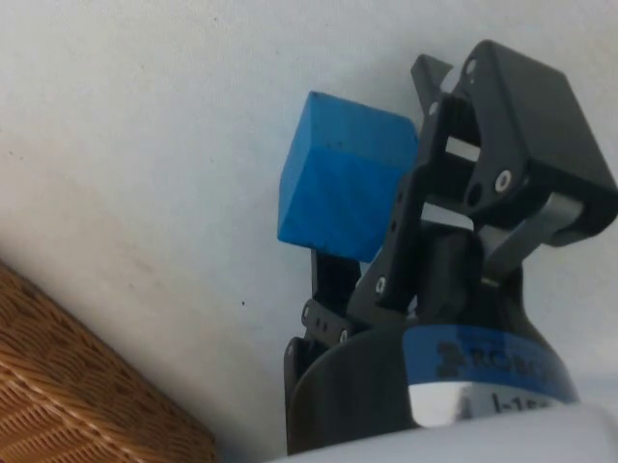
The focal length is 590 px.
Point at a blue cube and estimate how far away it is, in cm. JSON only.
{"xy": [345, 177], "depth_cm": 22.8}
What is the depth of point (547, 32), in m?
0.244
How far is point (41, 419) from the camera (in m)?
0.377
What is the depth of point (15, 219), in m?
0.299
